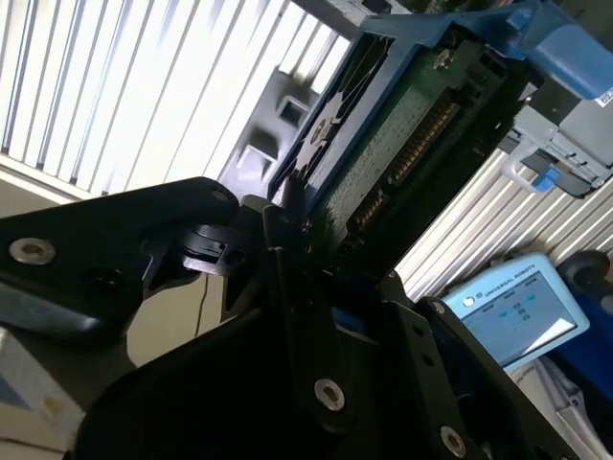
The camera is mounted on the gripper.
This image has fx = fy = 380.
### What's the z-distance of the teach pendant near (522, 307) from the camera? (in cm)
About 57.1 cm.

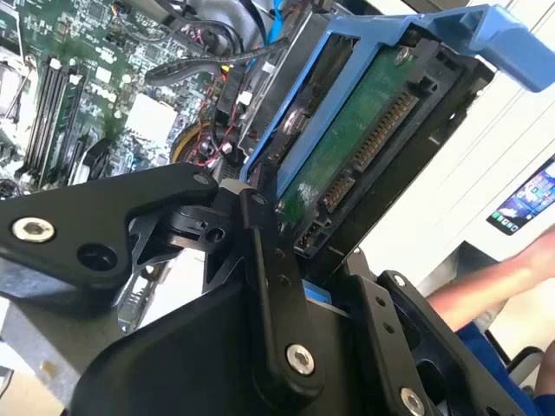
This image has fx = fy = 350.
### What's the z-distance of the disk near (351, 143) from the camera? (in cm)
About 10.7 cm.

